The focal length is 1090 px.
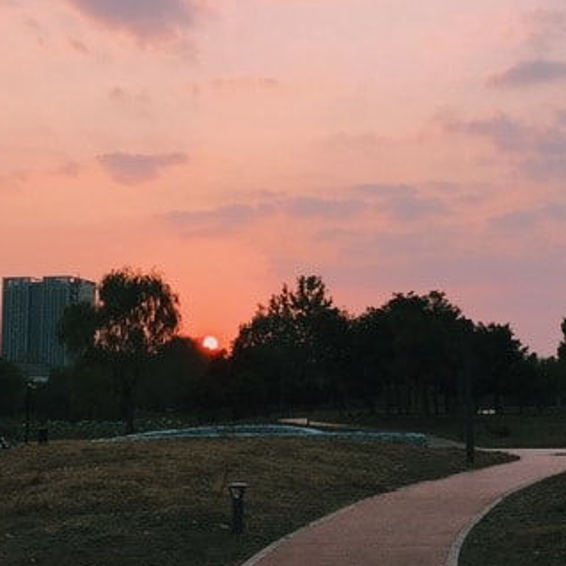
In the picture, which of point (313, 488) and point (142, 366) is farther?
point (142, 366)

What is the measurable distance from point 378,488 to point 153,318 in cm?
4528

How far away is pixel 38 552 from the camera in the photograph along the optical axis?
52.4 feet

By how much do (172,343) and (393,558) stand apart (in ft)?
191

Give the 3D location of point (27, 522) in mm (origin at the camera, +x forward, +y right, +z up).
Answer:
(19068, -4220, -3960)

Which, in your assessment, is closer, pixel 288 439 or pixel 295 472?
pixel 295 472

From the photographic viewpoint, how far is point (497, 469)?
2996cm

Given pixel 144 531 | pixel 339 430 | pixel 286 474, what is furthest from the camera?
pixel 339 430

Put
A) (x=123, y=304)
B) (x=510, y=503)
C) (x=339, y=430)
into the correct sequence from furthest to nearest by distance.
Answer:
(x=123, y=304), (x=339, y=430), (x=510, y=503)

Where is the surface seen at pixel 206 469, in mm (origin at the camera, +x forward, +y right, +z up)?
(25365, -1687, -4178)

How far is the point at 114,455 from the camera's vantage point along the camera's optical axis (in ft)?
98.9

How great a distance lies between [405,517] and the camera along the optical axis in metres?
18.8

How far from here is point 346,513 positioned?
1947 cm

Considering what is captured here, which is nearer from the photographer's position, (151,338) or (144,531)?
(144,531)

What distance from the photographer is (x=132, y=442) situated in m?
36.3

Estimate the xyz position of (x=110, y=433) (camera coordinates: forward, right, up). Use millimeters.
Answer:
(66974, -10104, -8861)

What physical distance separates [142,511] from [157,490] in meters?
2.55

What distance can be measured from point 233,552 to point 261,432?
37.0 m

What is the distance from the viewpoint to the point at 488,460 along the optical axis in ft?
110

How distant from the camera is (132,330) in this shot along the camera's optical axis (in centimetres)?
6789

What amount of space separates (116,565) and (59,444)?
22649 millimetres

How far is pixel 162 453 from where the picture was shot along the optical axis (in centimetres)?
2981

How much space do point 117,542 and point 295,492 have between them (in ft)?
21.5
